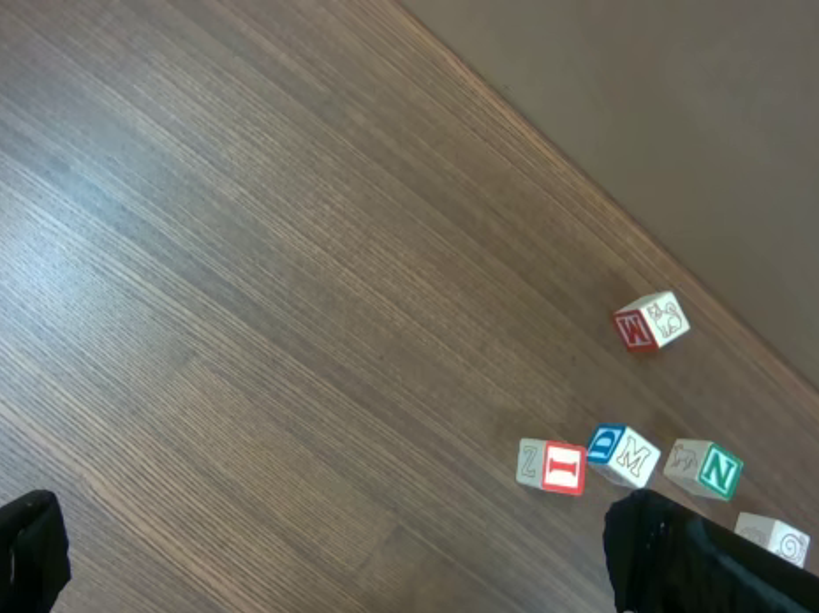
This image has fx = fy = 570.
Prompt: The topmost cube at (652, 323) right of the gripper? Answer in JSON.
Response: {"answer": true}

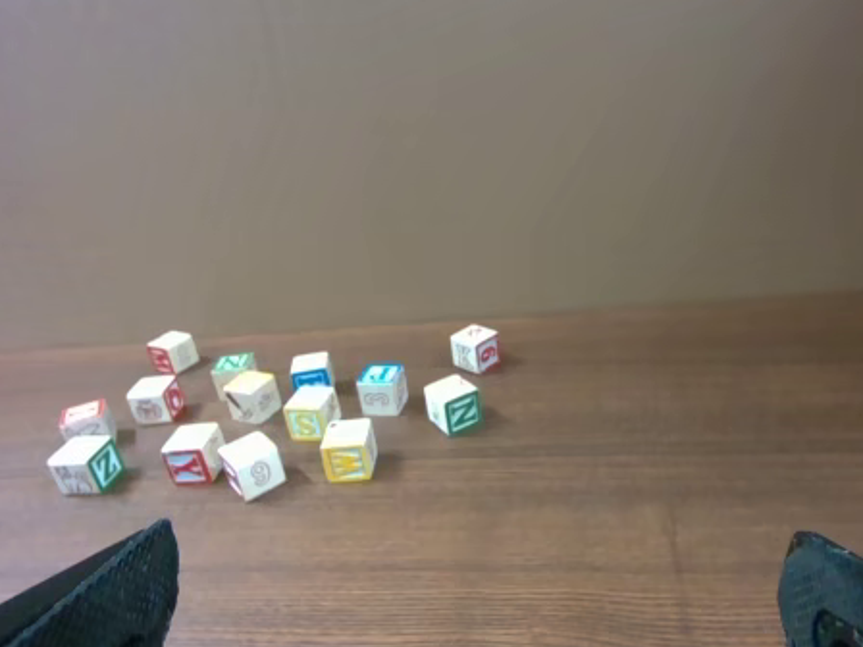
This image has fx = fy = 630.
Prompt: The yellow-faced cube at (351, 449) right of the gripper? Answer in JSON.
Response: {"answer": false}

